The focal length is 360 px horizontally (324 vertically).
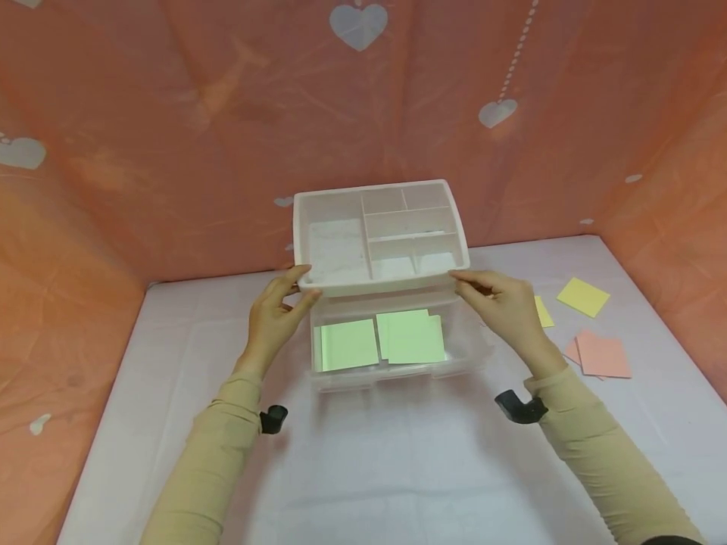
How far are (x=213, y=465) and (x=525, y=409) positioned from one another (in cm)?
33.6

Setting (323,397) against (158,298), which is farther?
(158,298)

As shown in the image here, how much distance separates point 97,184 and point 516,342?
1.885ft

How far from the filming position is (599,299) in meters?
0.667

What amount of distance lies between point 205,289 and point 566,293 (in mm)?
745

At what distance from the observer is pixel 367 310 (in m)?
0.528

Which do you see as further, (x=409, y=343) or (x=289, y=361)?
(x=289, y=361)

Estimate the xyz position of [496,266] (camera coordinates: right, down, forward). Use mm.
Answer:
(285, -13, 748)

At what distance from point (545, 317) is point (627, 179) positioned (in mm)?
309

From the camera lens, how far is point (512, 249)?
0.781 metres

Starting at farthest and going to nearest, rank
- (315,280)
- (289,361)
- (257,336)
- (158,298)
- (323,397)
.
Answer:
(158,298), (289,361), (323,397), (315,280), (257,336)

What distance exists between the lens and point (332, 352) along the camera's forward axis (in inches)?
19.69

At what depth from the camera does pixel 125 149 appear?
464mm

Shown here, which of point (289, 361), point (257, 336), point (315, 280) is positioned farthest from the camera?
point (289, 361)

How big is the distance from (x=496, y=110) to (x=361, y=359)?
0.434 metres

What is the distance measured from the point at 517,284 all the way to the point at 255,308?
0.326m

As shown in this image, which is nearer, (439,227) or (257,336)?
(257,336)

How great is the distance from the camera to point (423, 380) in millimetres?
613

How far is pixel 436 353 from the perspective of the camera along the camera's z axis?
19.16 inches

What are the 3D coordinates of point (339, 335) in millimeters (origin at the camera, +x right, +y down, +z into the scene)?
(-33, 100, 516)

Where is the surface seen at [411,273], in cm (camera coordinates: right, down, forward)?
(6.9, 0.2, 50.8)

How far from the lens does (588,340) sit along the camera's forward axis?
2.027ft

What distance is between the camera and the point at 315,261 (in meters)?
0.541
